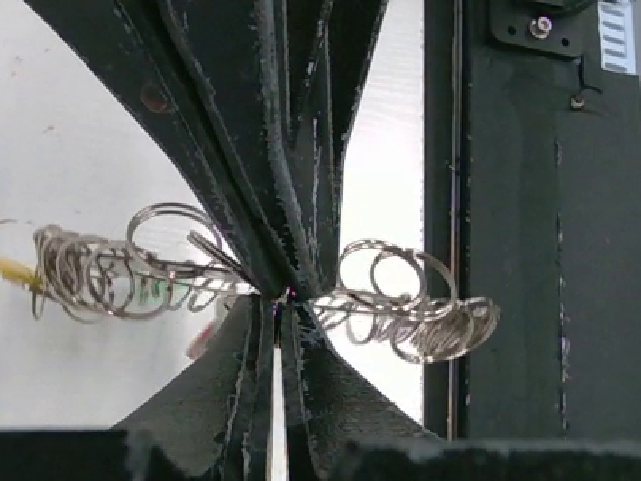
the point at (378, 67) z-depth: 421 millimeters
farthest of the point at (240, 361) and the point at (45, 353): the point at (45, 353)
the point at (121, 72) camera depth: 105 millimeters
